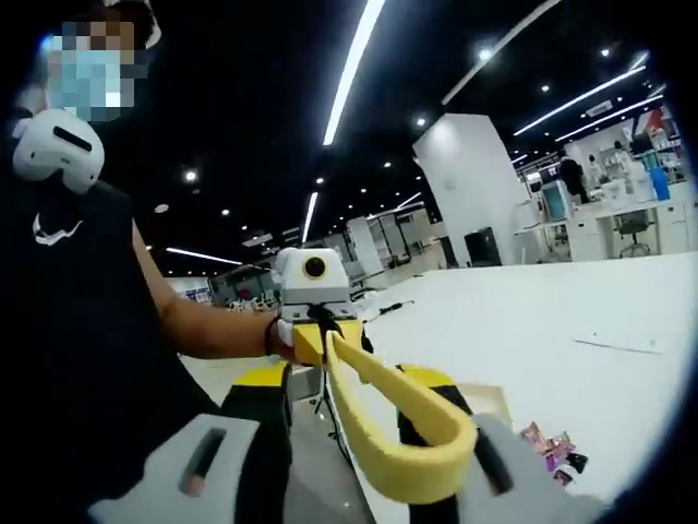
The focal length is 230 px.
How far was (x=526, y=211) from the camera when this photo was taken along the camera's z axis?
201.1 cm

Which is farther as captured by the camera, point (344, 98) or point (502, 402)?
point (344, 98)

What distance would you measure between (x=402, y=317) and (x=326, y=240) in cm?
485.9

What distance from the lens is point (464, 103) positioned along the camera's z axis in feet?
8.146

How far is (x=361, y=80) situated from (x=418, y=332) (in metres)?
2.473

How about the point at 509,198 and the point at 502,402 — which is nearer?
the point at 502,402

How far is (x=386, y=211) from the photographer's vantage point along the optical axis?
217.22 inches

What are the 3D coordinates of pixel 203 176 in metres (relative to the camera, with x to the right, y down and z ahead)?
(-2.006, -1.253, 2.633)

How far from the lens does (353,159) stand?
3620 millimetres

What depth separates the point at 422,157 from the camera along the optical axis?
3309 mm

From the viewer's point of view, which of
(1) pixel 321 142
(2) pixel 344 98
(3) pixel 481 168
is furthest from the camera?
(1) pixel 321 142

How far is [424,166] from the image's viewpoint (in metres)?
3.356

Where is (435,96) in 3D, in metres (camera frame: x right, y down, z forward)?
(1.215, -2.261, 2.304)

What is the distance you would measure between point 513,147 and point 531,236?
3595 millimetres

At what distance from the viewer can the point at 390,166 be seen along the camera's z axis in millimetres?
4216

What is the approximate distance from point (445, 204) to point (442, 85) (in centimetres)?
181.5

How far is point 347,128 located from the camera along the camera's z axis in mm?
2719

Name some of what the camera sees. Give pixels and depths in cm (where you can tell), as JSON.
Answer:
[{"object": "pale shallow container", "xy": [492, 399], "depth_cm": 33.6}, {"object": "white table", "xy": [567, 318]}, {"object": "black shirt", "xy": [76, 328]}]
